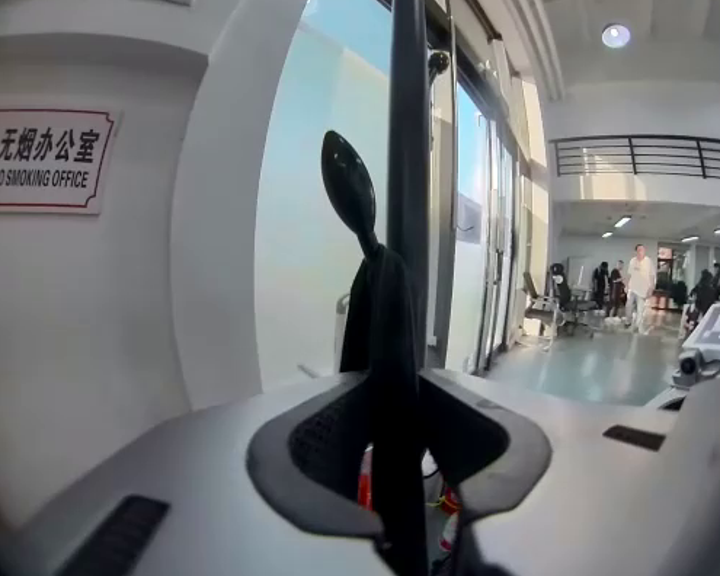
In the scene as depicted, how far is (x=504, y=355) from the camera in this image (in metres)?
2.22

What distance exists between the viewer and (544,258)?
98.11 inches

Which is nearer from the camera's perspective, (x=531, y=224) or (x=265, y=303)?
(x=265, y=303)

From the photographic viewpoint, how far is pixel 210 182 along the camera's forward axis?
0.652ft

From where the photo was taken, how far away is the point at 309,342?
71.8 cm

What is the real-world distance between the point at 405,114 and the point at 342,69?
2.884 ft

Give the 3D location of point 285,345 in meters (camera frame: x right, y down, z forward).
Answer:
(-0.228, 0.176, 0.665)

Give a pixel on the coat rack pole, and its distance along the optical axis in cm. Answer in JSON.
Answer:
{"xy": [408, 185], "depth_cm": 10.7}

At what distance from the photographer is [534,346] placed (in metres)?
2.38

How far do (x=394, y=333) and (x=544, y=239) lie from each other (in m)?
3.60

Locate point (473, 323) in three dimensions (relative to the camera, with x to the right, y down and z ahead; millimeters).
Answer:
(877, 295, 1575)

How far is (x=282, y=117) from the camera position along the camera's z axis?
53.0 centimetres

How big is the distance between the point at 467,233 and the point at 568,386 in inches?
71.52

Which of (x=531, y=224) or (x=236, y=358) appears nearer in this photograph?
(x=236, y=358)

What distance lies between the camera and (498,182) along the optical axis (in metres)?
1.50

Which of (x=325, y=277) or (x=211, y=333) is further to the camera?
(x=325, y=277)

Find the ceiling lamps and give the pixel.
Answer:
[616, 35]

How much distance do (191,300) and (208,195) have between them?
0.363ft

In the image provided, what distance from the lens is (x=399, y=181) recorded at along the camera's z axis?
0.353 feet
